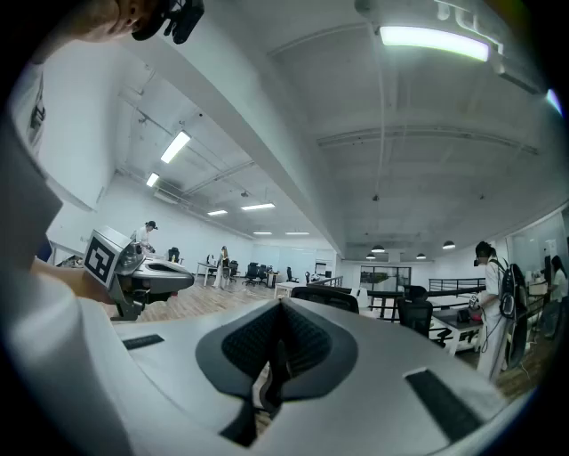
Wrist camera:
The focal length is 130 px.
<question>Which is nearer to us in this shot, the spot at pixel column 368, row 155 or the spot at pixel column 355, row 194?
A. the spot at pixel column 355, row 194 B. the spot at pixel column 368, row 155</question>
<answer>B</answer>
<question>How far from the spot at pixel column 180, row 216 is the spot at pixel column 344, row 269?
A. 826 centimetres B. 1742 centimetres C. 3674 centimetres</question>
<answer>A</answer>
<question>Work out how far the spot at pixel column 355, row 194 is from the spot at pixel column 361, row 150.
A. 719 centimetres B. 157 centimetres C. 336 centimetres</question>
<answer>B</answer>
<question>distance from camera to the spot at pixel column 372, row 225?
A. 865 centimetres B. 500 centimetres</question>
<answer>B</answer>
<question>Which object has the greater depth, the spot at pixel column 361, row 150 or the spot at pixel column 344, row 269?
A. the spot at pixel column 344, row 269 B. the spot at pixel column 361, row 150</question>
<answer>A</answer>
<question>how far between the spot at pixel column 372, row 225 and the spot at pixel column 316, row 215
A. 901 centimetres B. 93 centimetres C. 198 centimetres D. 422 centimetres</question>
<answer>D</answer>
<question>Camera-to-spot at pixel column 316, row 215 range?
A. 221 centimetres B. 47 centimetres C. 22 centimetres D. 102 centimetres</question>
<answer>A</answer>
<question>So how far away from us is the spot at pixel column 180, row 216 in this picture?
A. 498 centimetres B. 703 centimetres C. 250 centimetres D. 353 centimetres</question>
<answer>A</answer>
